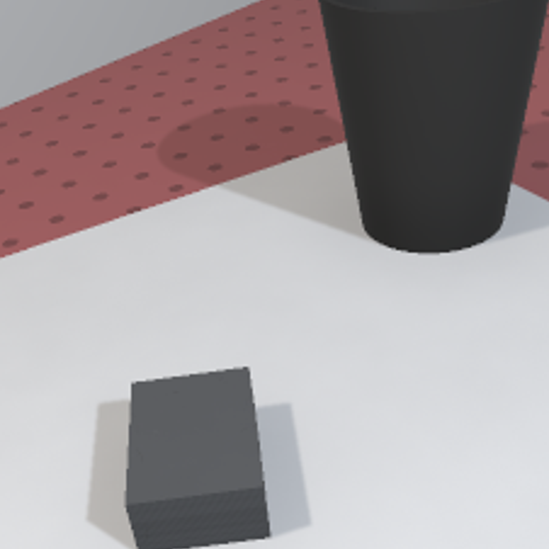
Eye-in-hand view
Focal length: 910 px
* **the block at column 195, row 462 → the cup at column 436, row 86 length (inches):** 6.5
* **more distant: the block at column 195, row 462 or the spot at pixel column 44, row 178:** spot at pixel column 44, row 178
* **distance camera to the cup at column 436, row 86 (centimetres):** 33.6
